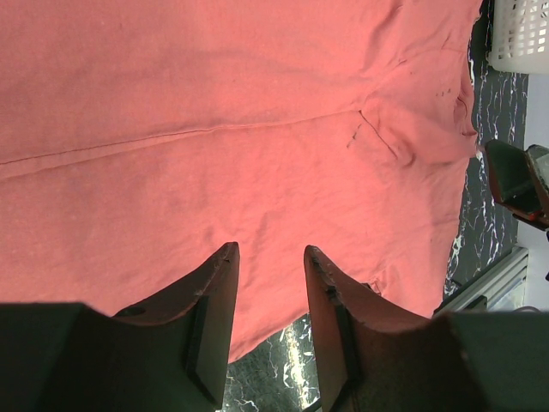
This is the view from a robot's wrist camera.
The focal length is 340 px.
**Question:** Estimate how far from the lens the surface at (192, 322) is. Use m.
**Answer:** Roughly 0.071 m

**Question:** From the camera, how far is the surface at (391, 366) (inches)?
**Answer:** Roughly 1.9 in

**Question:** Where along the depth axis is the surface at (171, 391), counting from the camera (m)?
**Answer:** Roughly 0.065 m

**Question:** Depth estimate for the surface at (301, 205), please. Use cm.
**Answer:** Roughly 35.2 cm

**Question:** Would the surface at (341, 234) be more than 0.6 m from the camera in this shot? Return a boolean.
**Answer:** False

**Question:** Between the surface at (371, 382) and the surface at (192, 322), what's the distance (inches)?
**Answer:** Roughly 1.5 in

